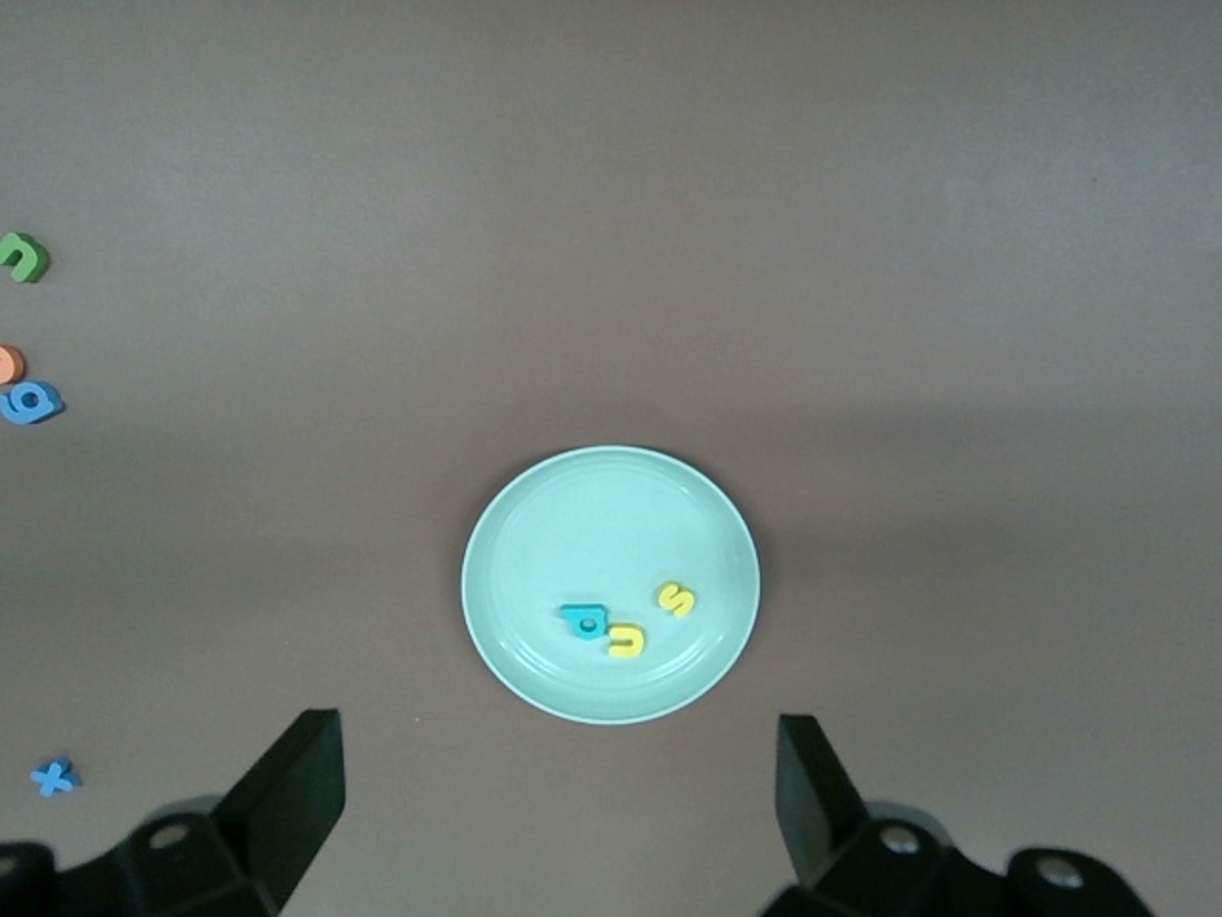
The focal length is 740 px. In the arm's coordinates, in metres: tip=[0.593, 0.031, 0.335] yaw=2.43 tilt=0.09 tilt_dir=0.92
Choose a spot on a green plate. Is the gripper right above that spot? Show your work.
Green plate: at (556, 537)
Where the gripper would land: (590, 455)
Gap right in the picture ≈ -0.024 m
Gap up in the picture ≈ -0.059 m
Picture right, in the arm's axes = (cos(yaw), sin(yaw)) = (cos(2.43), sin(2.43)) = (-0.757, 0.653)
Picture up, in the arm's axes = (-sin(yaw), cos(yaw)) = (-0.653, -0.757)
Move = gap right × picture right + gap up × picture up = -0.024 × (-0.757, 0.653) + (-0.059) × (-0.653, -0.757) = (0.057, 0.029) m
Target = tip + move = (0.593, 0.031) + (0.057, 0.029) = (0.650, 0.060) m
Distance to move = √(0.057² + 0.029²) = 0.064 m
Lined up (within 0.02 m)? 0.064 ≥ 0.02, so no
